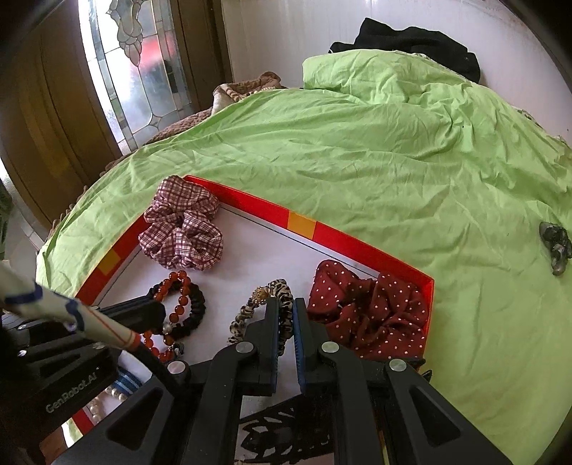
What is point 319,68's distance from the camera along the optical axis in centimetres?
39.7

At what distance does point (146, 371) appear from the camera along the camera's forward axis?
0.413 ft

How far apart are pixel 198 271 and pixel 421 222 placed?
0.786ft

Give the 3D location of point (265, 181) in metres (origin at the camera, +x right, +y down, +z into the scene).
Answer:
(-0.020, -0.075, 0.251)

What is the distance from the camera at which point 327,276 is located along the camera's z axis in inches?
5.85

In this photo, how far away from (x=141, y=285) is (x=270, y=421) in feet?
0.521

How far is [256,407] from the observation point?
116 millimetres

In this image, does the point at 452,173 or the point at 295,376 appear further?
the point at 452,173

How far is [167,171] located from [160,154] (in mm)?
71

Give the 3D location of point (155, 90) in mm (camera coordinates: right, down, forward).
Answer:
(-494, -605, 583)

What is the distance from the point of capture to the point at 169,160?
298mm

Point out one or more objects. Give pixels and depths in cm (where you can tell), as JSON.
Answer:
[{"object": "red dotted scrunchie", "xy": [372, 315], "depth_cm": 13.3}, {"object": "leopard-print hair tie", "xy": [250, 311]}]

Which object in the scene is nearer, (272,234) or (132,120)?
(272,234)

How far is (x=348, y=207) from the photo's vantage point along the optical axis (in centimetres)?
22.6

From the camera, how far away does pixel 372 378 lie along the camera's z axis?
2.53 inches

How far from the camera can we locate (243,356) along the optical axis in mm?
73

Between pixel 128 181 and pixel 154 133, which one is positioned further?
pixel 154 133

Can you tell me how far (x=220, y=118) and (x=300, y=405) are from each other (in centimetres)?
45.5
